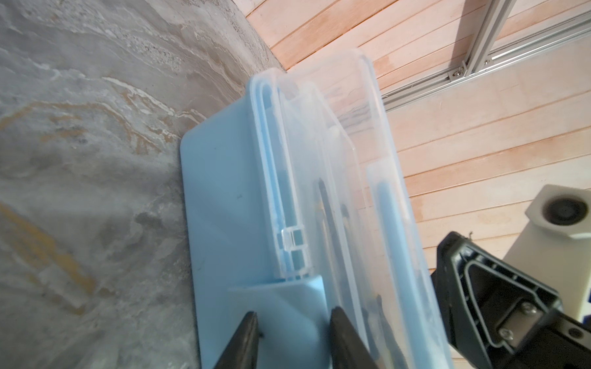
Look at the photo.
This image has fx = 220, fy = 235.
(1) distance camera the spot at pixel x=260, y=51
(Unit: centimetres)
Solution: 33.4 cm
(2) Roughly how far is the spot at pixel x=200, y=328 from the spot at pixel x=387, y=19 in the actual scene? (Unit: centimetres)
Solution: 52.9 cm
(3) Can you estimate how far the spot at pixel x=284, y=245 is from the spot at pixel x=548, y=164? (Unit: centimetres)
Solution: 73.3 cm
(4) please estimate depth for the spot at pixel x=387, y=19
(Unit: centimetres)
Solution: 43.1 cm
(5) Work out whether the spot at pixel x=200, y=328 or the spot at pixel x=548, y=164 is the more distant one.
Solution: the spot at pixel x=548, y=164
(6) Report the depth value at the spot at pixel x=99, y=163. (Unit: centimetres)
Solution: 10.9 cm
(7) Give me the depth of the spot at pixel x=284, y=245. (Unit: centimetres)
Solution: 9.7 cm
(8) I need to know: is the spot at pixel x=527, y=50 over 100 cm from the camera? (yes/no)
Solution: no
